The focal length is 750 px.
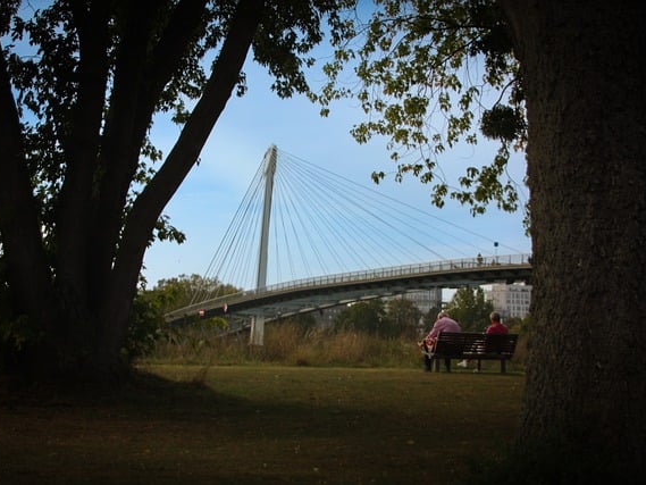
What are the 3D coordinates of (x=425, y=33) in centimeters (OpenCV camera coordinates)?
(152, -310, 1123)

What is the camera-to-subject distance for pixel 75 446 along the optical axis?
15.1 feet

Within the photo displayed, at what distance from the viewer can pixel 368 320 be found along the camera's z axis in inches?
2688

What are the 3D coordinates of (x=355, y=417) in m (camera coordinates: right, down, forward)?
(0.27, 1.44, 6.21)

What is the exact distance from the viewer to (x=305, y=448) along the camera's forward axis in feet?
15.5

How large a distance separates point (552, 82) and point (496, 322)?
1098cm

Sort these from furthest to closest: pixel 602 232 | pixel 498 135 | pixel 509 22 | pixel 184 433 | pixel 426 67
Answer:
pixel 426 67 > pixel 498 135 > pixel 184 433 > pixel 509 22 > pixel 602 232

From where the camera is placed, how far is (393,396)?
7.94 m

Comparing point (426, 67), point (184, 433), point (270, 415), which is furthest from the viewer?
point (426, 67)

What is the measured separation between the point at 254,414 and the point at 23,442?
2086 mm

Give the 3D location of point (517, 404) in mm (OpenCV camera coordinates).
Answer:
(1900, 1590, 7421)

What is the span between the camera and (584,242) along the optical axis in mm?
3351

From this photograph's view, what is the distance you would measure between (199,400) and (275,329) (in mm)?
8278

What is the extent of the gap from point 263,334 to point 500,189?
225 inches

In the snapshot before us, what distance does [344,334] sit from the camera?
1561cm

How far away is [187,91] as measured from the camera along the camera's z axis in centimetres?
992

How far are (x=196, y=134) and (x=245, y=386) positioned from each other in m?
2.94

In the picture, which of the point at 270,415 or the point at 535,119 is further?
the point at 270,415

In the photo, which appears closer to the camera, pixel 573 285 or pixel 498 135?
pixel 573 285

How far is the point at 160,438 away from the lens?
499 centimetres

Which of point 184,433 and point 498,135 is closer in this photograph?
point 184,433

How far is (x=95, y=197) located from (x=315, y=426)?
139 inches

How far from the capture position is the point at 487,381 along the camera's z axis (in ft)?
34.3
